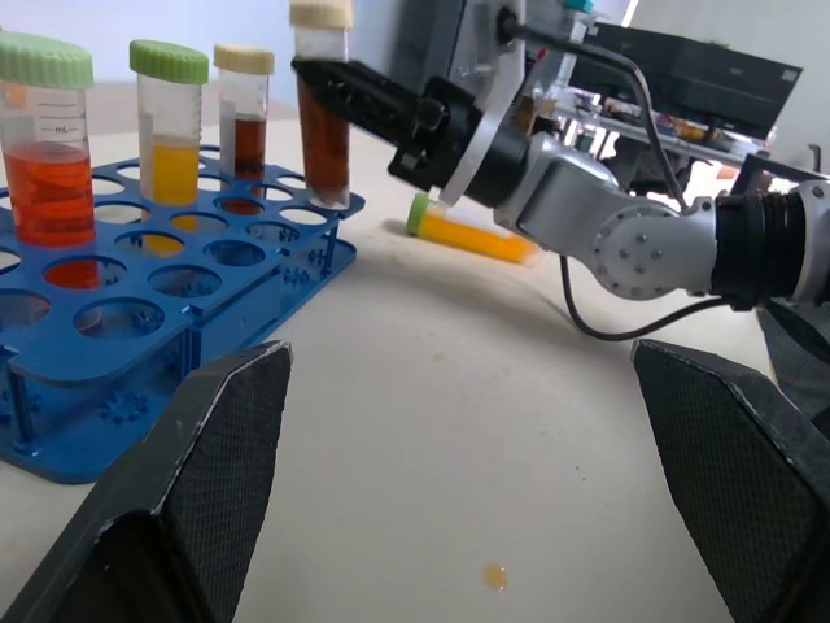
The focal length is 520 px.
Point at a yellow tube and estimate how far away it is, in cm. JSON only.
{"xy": [438, 223], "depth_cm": 42.4}
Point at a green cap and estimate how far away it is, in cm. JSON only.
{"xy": [35, 61], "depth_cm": 17.1}
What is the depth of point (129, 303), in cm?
19.0
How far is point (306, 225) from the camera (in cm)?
28.2
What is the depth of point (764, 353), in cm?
39.3
